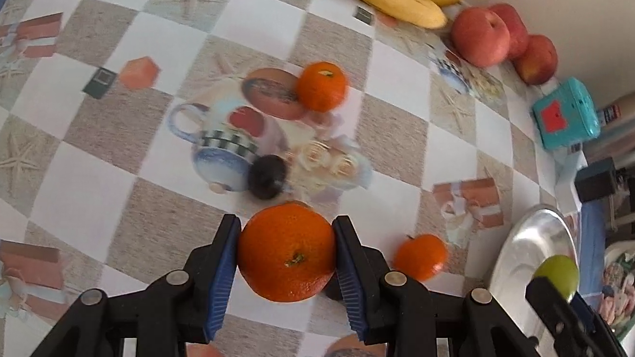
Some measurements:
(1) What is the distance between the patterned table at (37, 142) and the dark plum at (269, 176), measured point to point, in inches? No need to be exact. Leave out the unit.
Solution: 7
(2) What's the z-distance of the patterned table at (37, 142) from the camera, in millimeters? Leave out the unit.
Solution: 156
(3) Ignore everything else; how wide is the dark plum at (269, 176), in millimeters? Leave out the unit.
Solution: 22
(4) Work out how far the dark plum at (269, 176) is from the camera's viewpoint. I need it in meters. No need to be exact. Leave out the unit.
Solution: 0.17
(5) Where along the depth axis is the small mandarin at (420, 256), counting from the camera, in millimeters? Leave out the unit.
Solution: 163
